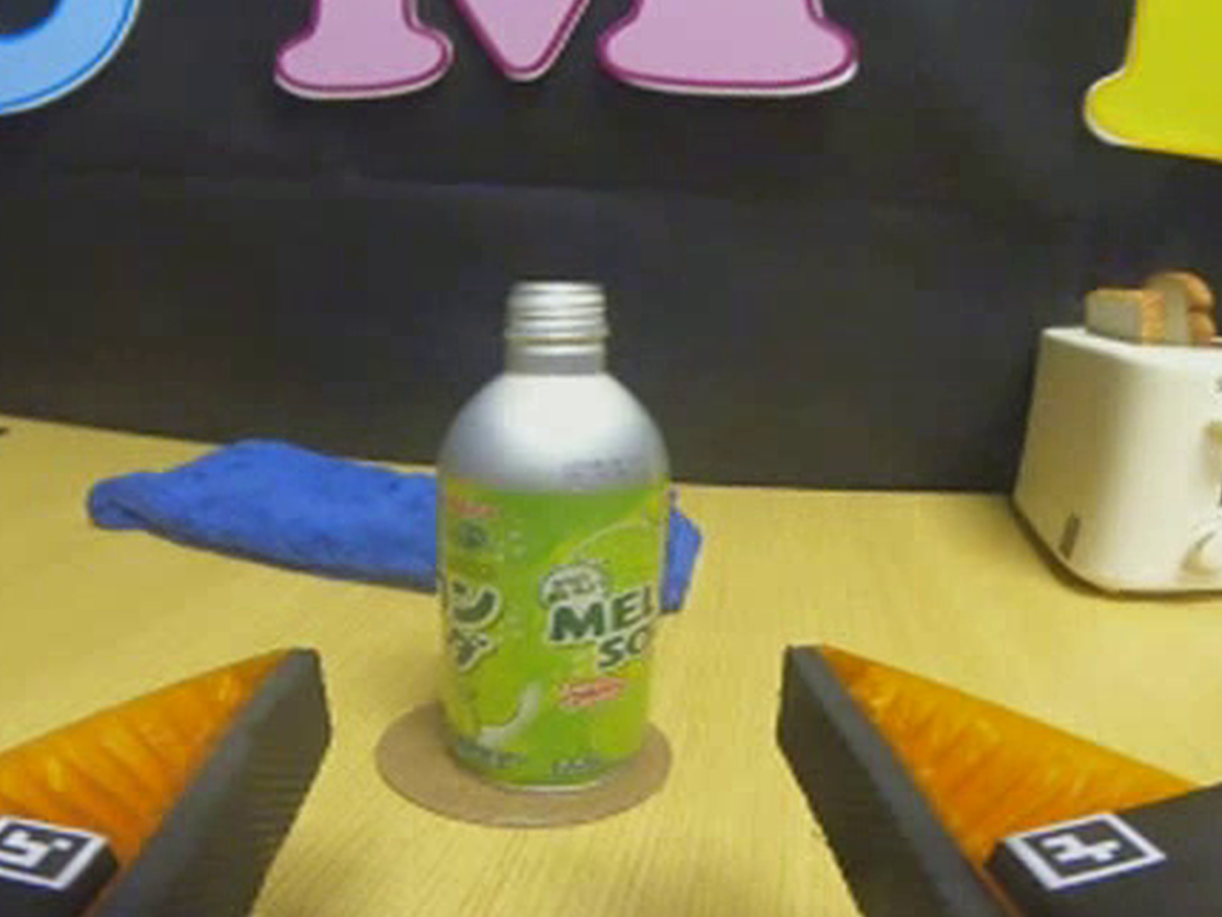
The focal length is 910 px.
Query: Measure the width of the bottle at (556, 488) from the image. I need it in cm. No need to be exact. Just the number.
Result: 6
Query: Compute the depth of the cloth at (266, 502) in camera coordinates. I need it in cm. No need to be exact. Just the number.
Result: 50
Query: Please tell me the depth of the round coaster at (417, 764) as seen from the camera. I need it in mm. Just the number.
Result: 271
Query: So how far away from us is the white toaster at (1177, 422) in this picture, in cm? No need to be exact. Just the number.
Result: 37
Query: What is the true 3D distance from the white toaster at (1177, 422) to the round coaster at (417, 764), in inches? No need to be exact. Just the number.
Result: 15
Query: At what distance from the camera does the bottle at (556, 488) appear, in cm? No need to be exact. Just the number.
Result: 23
